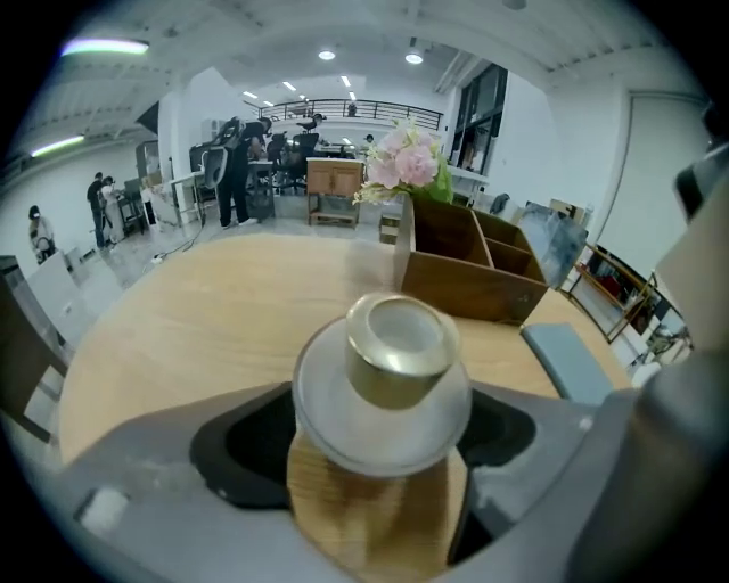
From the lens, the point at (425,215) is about 8.5 inches away.
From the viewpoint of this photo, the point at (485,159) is 102.7 inches away.
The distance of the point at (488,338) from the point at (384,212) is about 84.8 inches.
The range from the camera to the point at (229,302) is 6.6 inches.
